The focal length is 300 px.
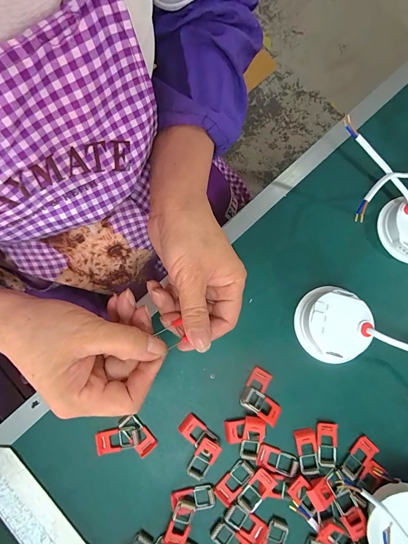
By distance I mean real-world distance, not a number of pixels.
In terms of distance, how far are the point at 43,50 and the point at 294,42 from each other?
4.872 feet

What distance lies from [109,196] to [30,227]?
2.59 inches

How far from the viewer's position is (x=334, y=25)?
131.1 cm

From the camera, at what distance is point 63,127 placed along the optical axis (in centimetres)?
19.5

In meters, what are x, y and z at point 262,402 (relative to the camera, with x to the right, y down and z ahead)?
(0.054, 0.120, 0.280)

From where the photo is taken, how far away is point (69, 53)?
16.9cm

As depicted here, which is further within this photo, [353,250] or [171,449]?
[353,250]

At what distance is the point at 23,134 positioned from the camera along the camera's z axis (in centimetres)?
18.5

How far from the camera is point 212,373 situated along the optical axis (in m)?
0.29

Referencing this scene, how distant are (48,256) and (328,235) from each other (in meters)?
0.29

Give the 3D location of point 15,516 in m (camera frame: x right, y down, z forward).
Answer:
(-0.162, 0.211, 0.261)

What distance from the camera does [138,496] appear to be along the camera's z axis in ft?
0.88

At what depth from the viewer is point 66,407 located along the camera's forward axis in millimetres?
187

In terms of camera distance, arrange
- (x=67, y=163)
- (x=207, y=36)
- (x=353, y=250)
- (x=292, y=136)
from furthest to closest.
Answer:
(x=292, y=136) > (x=353, y=250) > (x=207, y=36) > (x=67, y=163)

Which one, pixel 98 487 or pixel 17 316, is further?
pixel 98 487

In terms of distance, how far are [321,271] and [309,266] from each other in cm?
1.3

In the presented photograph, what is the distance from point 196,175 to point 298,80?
4.268 ft

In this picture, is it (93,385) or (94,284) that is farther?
(94,284)

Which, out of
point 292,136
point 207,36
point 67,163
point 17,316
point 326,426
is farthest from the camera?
point 292,136

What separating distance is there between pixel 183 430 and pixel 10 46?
292mm

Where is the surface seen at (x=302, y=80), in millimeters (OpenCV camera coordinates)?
(406, -788, 1246)

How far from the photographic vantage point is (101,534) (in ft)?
0.85

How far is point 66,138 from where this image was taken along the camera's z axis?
0.662ft
